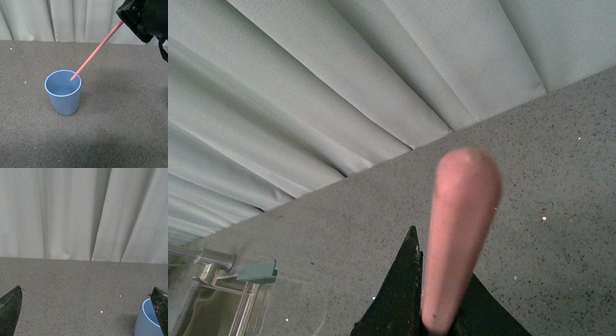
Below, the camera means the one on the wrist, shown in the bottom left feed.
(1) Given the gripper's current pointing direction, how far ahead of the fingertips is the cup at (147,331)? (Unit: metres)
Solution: Around 0.122 metres to go.
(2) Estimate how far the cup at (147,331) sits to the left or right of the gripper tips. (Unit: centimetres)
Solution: Around 14.4 centimetres to the right.
